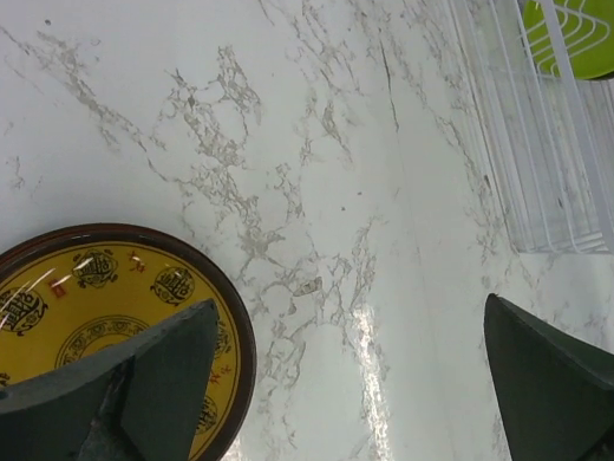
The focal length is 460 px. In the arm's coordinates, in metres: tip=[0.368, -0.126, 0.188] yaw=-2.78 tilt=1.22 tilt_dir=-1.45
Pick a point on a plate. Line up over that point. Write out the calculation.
Plate: pixel (72, 291)
Where the gripper would land: (203, 343)
Gap right in the picture ≈ -0.077 m
Gap up in the picture ≈ 0.024 m
Picture right, in the arm's axes = (cos(yaw), sin(yaw)) = (cos(-2.78), sin(-2.78)) = (-0.935, -0.354)
Picture up, in the arm's axes = (-sin(yaw), cos(yaw)) = (0.354, -0.935)
Move = gap right · picture right + gap up · picture up = -0.077 · (-0.935, -0.354) + 0.024 · (0.354, -0.935) = (0.080, 0.005) m
Goal = tip + move = (0.368, -0.126) + (0.080, 0.005) = (0.448, -0.121) m
Distance to move = √(0.080² + 0.005²) = 0.080 m
Lined up to begin with (within 0.02 m)? 0.080 ≥ 0.02, so no
